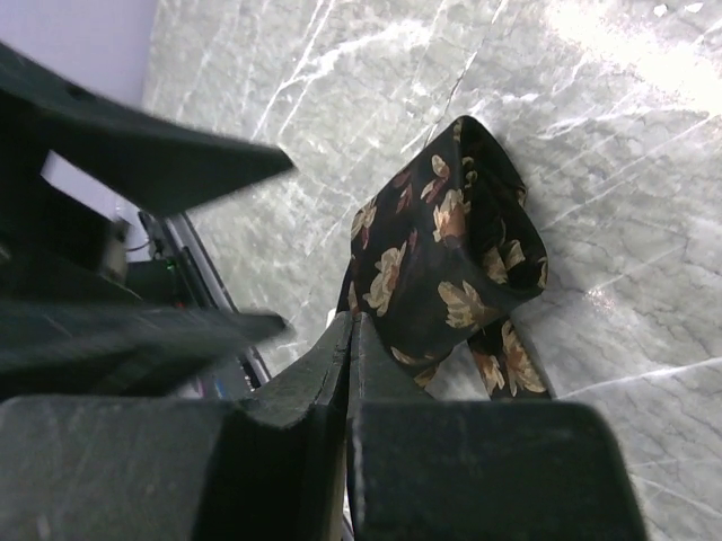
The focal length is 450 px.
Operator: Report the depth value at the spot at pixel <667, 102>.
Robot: 16.5 cm
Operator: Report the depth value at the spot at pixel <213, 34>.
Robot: 44.5 cm
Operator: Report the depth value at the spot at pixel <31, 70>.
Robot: 16.0 cm
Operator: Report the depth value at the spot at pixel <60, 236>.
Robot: 18.4 cm
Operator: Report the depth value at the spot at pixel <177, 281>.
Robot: 54.2 cm
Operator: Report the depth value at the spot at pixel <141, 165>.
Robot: 18.4 cm
